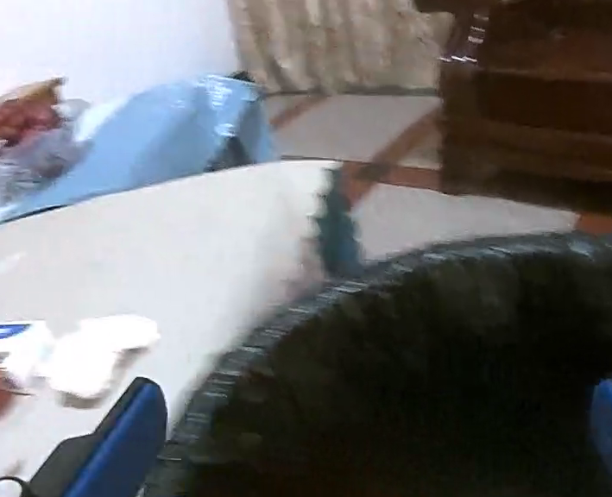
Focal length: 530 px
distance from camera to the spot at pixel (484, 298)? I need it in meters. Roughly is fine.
roughly 0.32 m
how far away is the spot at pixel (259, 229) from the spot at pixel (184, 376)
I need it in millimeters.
roughly 183 mm
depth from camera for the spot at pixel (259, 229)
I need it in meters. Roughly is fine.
roughly 0.50 m
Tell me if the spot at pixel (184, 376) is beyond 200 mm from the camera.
yep
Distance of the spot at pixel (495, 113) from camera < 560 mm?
nope
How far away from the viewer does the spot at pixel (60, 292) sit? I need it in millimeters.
roughly 497 mm
